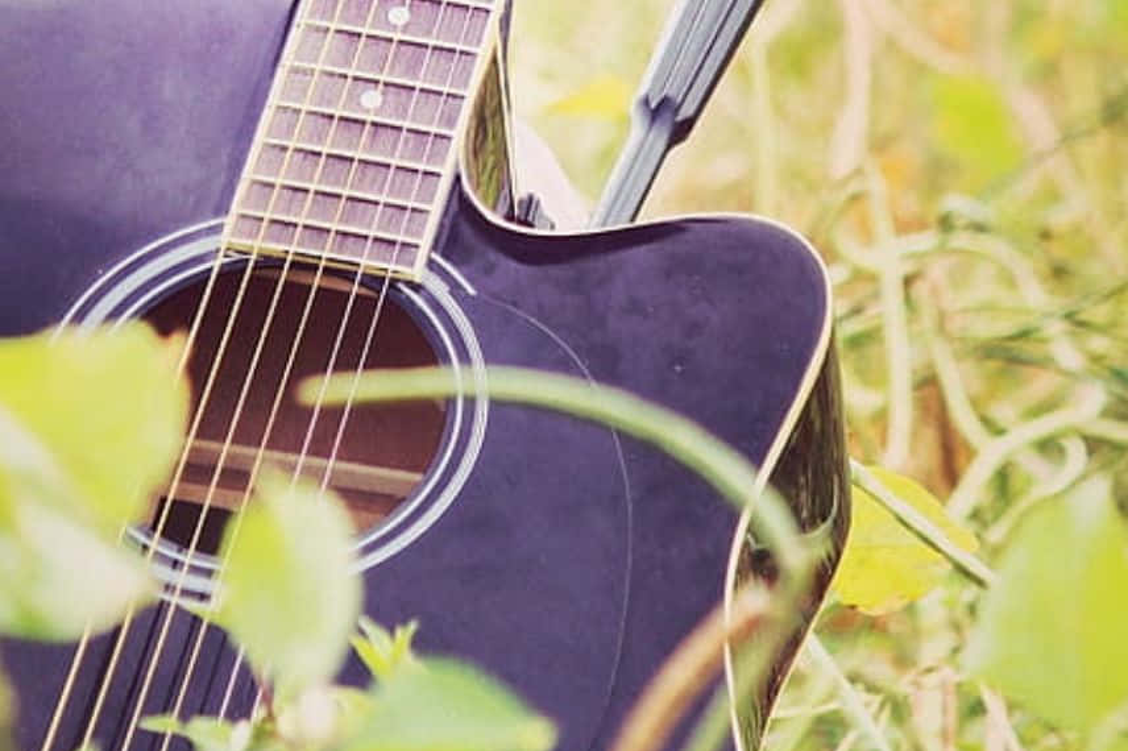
Operator: How distant is the fret wire @ <366, 81> from pixel <44, 702>, in metres? Tell me briefly.
Robot: Somewhere around 0.215 m.
Operator: In this picture, how far from the camera is the fret wire @ <366, 81>, in metres? Tell me briefly.
Robot: Looks like 1.217 m.
Operator: How long would a straight line from pixel <78, 700> to pixel <626, 494> be, in metres? Tell me briefly.
Robot: Estimated: 0.158 m.
Operator: how far away is pixel <626, 494> from the camera in this shot
Give it in metres. Answer in a sentence.
Robot: I'd say 1.124 m.
Operator: Find the distance between pixel <741, 415> and the camera. Give it in metres. Tell me briefly.
Robot: Somewhere near 1.130 m.
Operator: what is distance of pixel <44, 702> to the camera
Give it in metres. Answer in a sentence.
Robot: That's 1.104 m.
